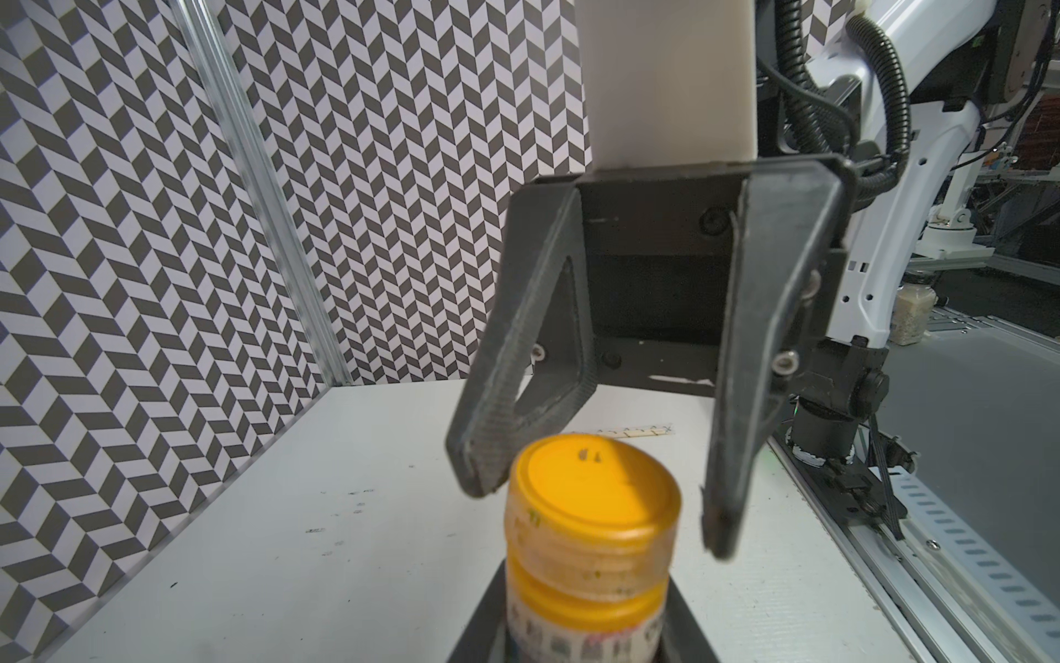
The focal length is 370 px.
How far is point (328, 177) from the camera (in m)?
0.579
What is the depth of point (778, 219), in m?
0.082
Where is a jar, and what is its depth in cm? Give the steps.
Location: (591, 579)
Edge pixels: (507, 548), (673, 548)
Size in the image = 673 - 507 = 166 px
Real size ≈ 3.1 cm
Distance = focal length · real size / size in the image = 370 · 3.1 / 166 = 6.9 cm
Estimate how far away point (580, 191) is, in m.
0.112
